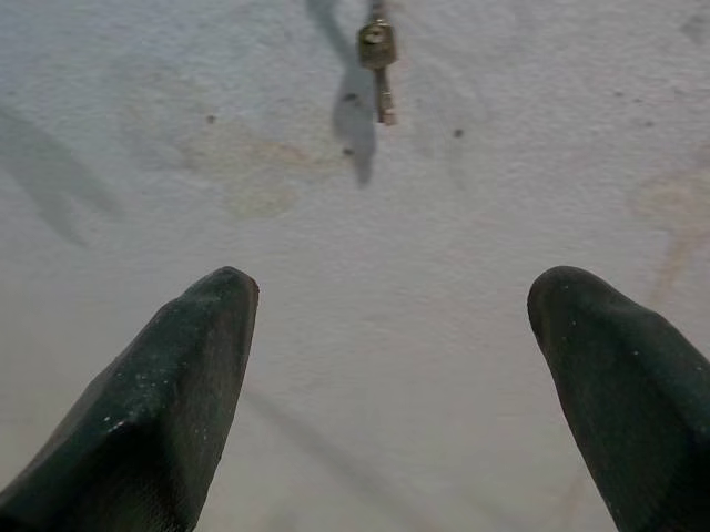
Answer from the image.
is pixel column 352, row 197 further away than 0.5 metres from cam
no

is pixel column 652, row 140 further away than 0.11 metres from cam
yes

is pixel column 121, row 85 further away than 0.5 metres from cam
no

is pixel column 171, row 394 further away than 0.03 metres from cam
yes

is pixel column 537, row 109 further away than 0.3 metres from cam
no

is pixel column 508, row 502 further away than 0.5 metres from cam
no

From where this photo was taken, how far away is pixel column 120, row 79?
around 0.199 metres

